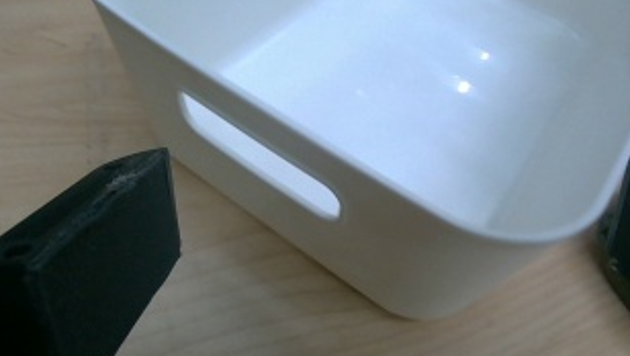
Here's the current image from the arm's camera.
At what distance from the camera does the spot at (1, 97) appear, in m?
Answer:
About 0.250 metres.
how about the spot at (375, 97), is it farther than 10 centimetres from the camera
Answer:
yes
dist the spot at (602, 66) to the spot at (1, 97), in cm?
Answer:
Best guess: 35.6 centimetres.
